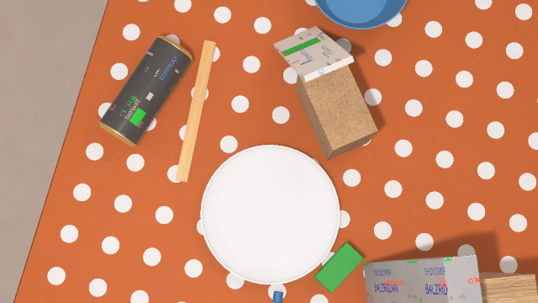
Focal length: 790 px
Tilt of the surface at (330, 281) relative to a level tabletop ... 0 degrees
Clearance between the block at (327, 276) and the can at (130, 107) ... 268 mm
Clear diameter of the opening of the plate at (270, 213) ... 166 mm
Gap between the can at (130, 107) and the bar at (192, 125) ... 12 mm
